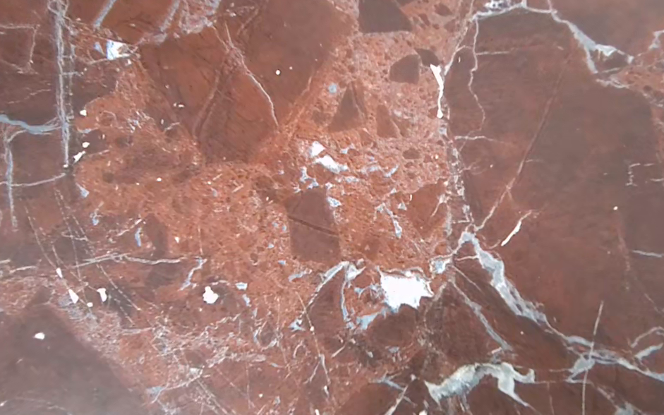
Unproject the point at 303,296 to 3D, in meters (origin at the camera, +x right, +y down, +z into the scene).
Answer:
(-0.010, 0.034, 0.198)

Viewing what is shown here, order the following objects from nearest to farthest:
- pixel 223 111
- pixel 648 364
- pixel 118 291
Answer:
pixel 648 364
pixel 118 291
pixel 223 111

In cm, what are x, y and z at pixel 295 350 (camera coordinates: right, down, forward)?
(-1.3, 5.3, 19.2)

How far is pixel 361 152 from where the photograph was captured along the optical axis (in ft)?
0.710

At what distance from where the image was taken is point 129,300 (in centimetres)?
20.6

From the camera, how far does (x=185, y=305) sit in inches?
7.96

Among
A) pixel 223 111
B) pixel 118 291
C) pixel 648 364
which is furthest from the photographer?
pixel 223 111

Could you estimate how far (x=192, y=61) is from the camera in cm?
24.0

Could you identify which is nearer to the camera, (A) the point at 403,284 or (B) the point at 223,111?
(A) the point at 403,284

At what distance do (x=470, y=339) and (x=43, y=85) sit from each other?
0.722 ft

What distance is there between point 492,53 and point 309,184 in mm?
109

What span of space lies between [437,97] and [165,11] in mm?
140

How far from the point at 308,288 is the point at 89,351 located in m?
0.086

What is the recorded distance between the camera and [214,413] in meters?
0.188

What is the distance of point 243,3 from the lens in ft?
0.816

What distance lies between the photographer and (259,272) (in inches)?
8.00

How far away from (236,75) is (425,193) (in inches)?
4.11

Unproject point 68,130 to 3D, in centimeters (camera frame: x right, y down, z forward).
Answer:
(-11.5, -3.2, 23.4)

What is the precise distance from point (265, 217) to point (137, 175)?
5.9 centimetres

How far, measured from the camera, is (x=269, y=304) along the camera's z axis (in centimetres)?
19.9

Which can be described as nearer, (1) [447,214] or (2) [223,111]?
(1) [447,214]

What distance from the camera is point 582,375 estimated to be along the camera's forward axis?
0.577 feet

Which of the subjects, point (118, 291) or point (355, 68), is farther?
point (355, 68)
